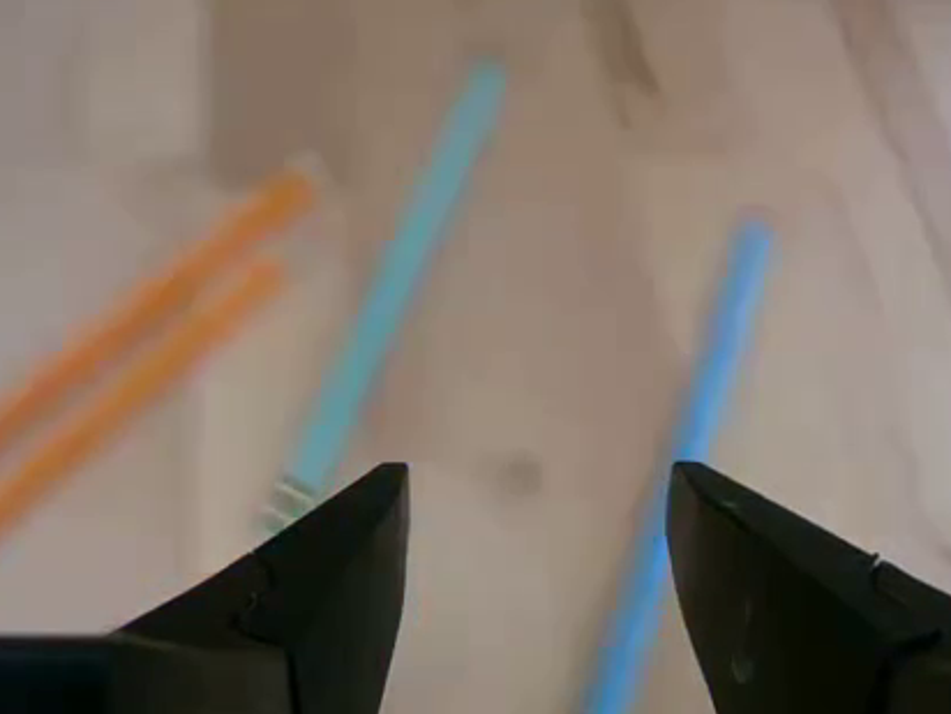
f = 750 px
Q: please estimate depth for the blue pencil at pixel (631, 636)
(in inches) Round it. Say it as you would aloud.
A: Seven inches.
Q: The blue pencil at pixel (631, 636) sits on which side of the fingers, left or right?
A: Right.
Q: Looking through the gripper camera, what's the vertical distance between the gripper's aim line and the blue pencil at pixel (631, 636), in inches? Round it. Say it as you would aloud.
A: Three inches down.
